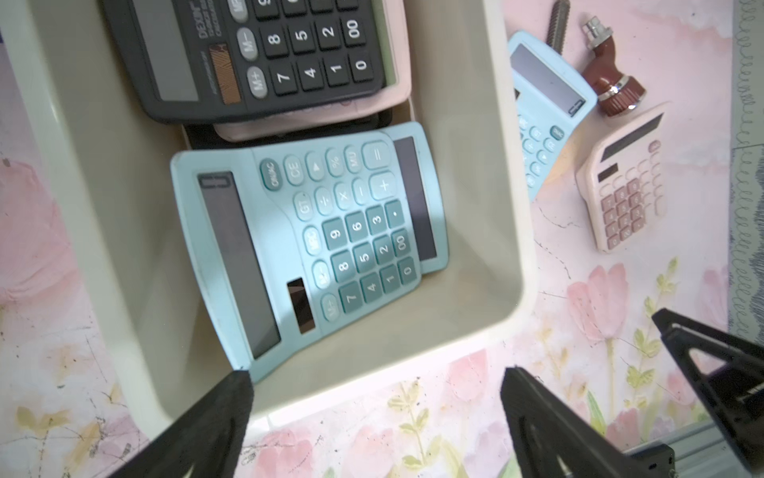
**Question:** Along the gripper frame's vertical axis, how far is the light blue calculator at 309,236 from where the gripper points (inches)? Format: JSON Count down as positive.
**Answer:** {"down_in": -0.4}

**Question:** To point the jaws dead-on at the black calculator at 256,54, how much should they move horizontally and vertically in the gripper's own frame (inches)? Format: JSON Count left and down as positive.
**Answer:** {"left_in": 2.9, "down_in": -4.1}

**Question:** tcp to the black calculator at 256,54 along the approach axis, how far
(in inches) Format: JSON
**Answer:** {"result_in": 5.0}

**Question:** Does reaching the light blue calculator at 309,236 mean moving the hand left or right? Format: JSON
**Answer:** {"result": "left"}

**Question:** How far in the gripper's pointing direction does the light blue calculator at 309,236 lie beyond the fingertips (inches)? Format: JSON
**Answer:** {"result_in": 3.5}

